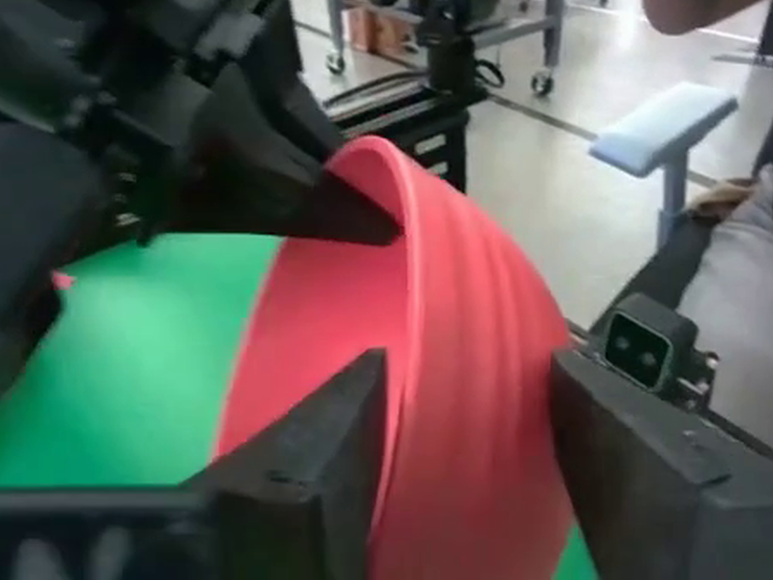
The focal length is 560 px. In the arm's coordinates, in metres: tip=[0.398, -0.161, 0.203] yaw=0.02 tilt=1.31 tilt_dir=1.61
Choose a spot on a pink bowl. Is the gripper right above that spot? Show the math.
Pink bowl: pixel (440, 297)
Spot straight below the gripper: (468, 372)
Offset right in the image ≈ -0.004 m
Offset up in the image ≈ -0.003 m
Image right, in the arm's axes = (cos(yaw), sin(yaw)) = (cos(0.02), sin(0.02)) = (1.000, 0.020)
Image up, in the arm's axes = (-sin(yaw), cos(yaw)) = (-0.020, 1.000)
Move = offset right * image right + offset up * image up = -0.004 * (1.000, 0.020) + (-0.003) * (-0.020, 1.000) = (-0.004, -0.003) m
Goal = tip + move = (0.398, -0.161) + (-0.004, -0.003) = (0.394, -0.164) m
Length of the move = sqrt((-0.004)^2 + (-0.003)^2) = 0.005 m
Lined up (within 0.02 m)? 0.005 < 0.02, so yes
